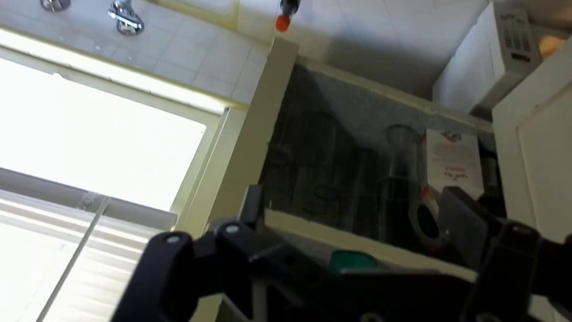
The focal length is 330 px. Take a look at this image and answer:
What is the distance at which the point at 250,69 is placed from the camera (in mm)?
940

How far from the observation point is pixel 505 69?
0.63 m

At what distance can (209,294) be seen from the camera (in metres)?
0.12

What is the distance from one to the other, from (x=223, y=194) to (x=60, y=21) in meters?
0.81

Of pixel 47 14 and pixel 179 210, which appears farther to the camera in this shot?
pixel 47 14

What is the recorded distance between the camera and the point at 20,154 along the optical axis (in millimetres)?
749

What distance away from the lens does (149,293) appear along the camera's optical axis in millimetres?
85

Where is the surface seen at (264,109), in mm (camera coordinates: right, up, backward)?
(-36, 78, -488)

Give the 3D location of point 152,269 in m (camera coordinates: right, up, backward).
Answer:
(-0.039, -0.031, -0.094)

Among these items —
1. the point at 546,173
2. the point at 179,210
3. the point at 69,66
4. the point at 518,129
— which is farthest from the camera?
the point at 69,66

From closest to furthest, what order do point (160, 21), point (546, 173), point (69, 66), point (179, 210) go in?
point (546, 173) → point (179, 210) → point (69, 66) → point (160, 21)

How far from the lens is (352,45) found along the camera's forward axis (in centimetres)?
95.5

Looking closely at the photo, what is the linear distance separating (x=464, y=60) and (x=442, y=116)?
294mm

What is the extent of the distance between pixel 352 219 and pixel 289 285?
674 mm

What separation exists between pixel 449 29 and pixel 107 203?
916 mm

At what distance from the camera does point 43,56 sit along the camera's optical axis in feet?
2.80

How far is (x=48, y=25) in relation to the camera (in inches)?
33.74

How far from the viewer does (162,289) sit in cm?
8.6

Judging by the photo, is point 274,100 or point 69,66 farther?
point 69,66

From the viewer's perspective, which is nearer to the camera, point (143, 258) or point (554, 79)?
point (143, 258)

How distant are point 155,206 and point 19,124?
386 millimetres

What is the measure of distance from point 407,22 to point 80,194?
87.7 cm

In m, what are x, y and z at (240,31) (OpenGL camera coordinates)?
(-0.146, 0.397, -1.001)
